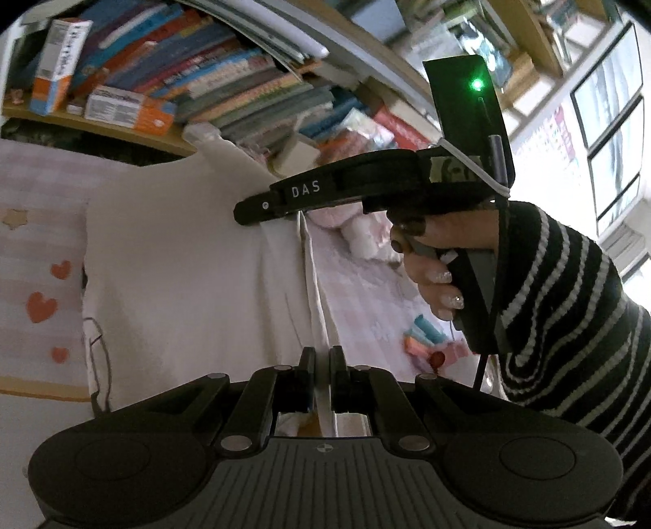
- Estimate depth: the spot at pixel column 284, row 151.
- 20.0 inches.
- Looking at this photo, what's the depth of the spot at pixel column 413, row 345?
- 18.3 inches.
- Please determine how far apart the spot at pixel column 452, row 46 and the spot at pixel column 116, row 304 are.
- 22.9 inches.
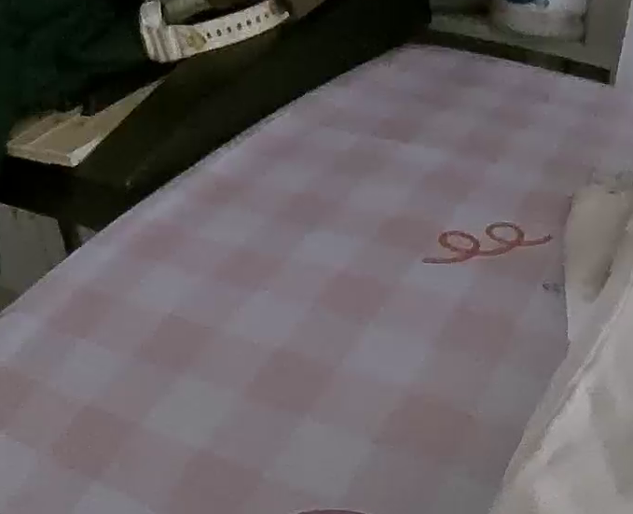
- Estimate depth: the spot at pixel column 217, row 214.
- 13.6 inches.
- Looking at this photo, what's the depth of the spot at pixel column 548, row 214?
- 13.2 inches.
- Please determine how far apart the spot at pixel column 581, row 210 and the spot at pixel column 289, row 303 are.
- 6.2 inches.
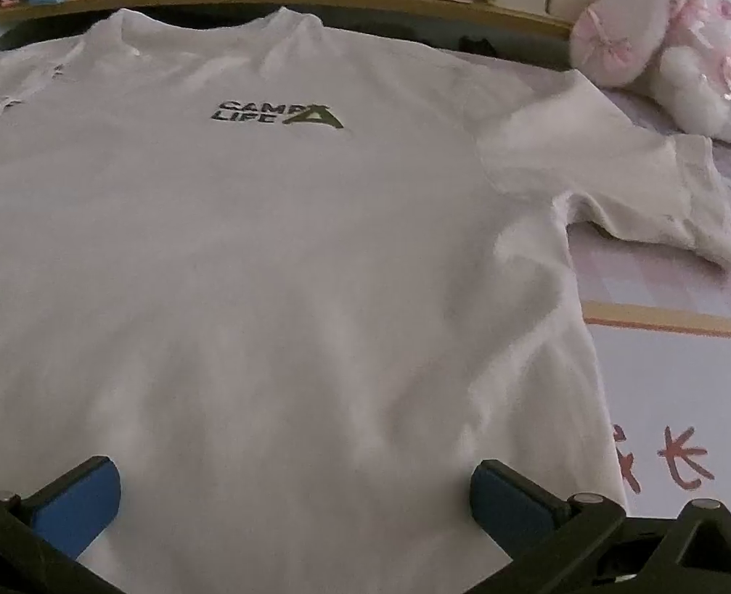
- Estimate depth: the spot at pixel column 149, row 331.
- 7.1 inches.
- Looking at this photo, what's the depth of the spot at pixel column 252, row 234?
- 8.8 inches.
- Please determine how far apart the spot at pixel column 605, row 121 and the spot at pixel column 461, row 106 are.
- 4.4 inches.
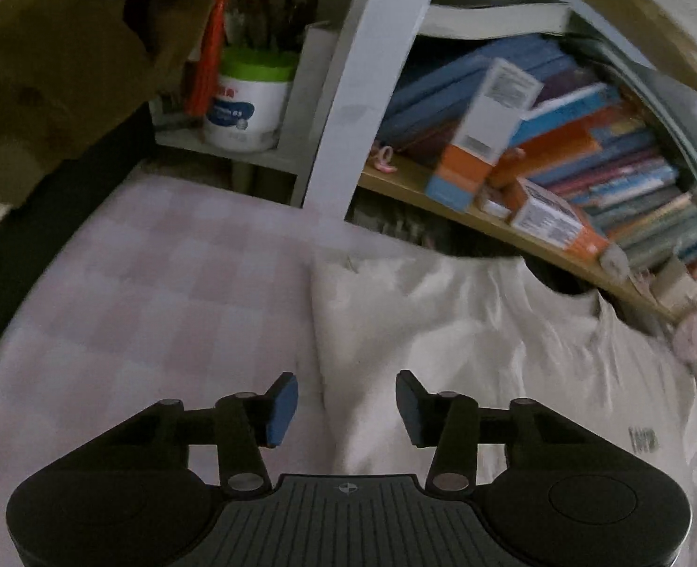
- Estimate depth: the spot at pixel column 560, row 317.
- 12.5 inches.
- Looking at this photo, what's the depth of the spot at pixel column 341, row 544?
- 1.7 inches.
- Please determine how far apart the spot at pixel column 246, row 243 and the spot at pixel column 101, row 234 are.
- 4.6 inches.
